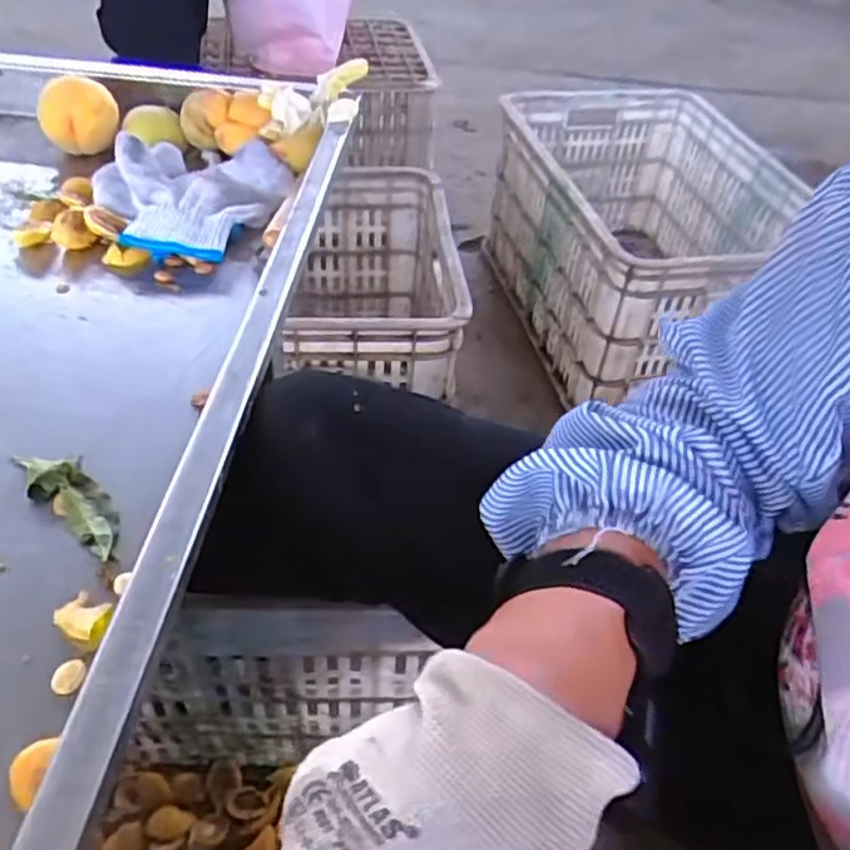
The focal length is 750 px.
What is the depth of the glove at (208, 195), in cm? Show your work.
Edges: (92, 178), (292, 191)
Physical span ≈ 17.1 cm
Span in the image = √((292 - 92)² + (191 - 178)²) = 200 px
Distance = focal length × physical span / span in the image = 750 × 17.1 / 200 = 64.1 cm
